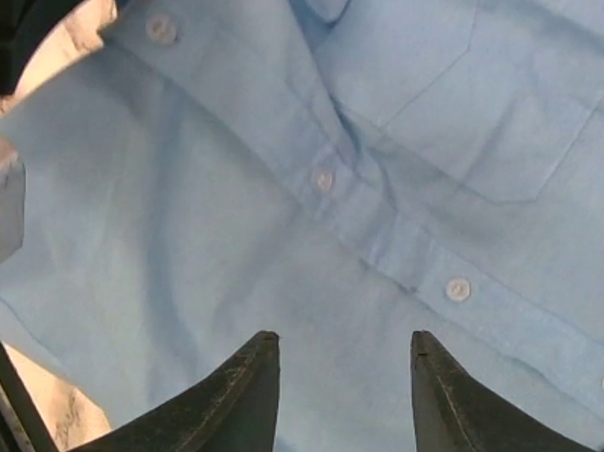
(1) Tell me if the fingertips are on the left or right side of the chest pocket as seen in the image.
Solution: left
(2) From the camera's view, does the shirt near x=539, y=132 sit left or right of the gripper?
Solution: right
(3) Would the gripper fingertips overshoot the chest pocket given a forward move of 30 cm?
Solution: yep
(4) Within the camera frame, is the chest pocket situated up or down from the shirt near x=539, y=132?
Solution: up
